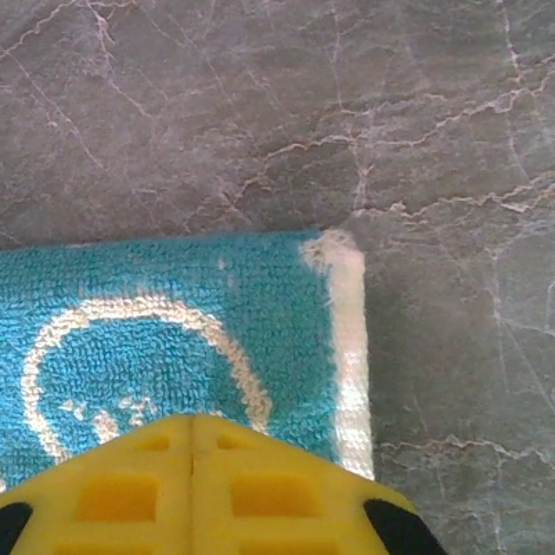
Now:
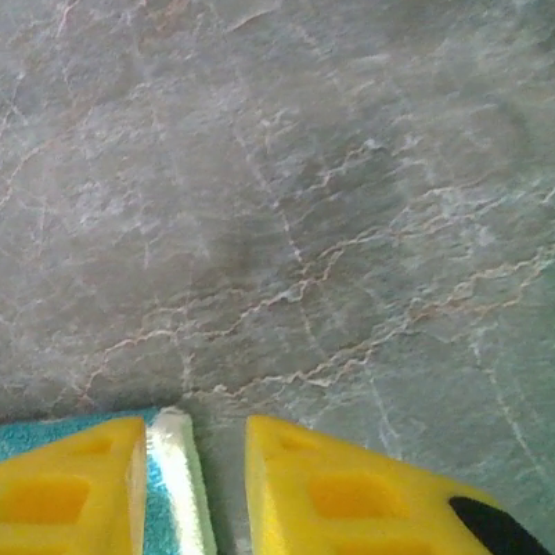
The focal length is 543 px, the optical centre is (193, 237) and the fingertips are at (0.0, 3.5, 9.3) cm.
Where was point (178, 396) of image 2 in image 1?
[347, 214]
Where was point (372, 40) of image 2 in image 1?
out of view
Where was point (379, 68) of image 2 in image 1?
out of view
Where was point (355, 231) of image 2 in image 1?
out of view
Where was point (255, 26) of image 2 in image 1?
out of view
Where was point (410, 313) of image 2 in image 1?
out of view
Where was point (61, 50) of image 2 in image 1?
out of view
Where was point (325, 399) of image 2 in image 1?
[518, 226]
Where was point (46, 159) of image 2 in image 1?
out of view
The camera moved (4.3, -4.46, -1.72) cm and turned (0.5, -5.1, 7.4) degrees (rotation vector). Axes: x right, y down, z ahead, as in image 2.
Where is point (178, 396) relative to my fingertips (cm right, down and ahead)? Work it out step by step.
Same point in image 1: (347, 214)
Lens distortion: small
Without the rotation = (347, 214) rotated by (-0.5, 5.1, -7.4) degrees = (396, 195)
Parallax in x = 396 − 178 = 218 px
Pixels from centre = 396 − 193 = 203 px
Depth = (focal length × move right − pixels from centre × move ahead) ÷ parallax = (543 × 4.3 − 203 × (-1.72)) ÷ 218 = (2334.9 − (-349.16)) ÷ 218 = 2684.06 ÷ 218 = 12.3 cm
Right of the camera = (x − centre x) × depth ÷ focal length = (178 − 193) × 12.3 ÷ 543 = -0.3 cm
Down from the camera = (y − centre y) × depth ÷ focal length = (396 − 237) × 12.3 ÷ 543 = 3.6 cm
From the fingertips = (right, down, depth) − fingertips = (-0.3, 3.6, 12.3) − (0.0, 3.5, 9.3) = (-0.3, 0.1, 3.0) cm
If I closed now, would that point be between the fingertips? no
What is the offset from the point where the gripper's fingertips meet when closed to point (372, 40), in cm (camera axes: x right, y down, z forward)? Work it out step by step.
Same point in image 1: out of view, so can't triangulate
Estimated depth ≈ 10.5 cm
Right of the camera = (x − centre x) × depth ÷ focal length = (372 − 193) × 10.5 ÷ 543 = 3.5 cm
Down from the camera = (y − centre y) × depth ÷ focal length = (40 − 237) × 10.5 ÷ 543 = -3.8 cm
From the fingertips = (right, down, depth) − fingertips = (3.5, -3.8, 10.5) − (0.0, 3.5, 9.3) = (3.5, -7.3, 1.2) cm
If I closed now, would that point be between the fingertips? no
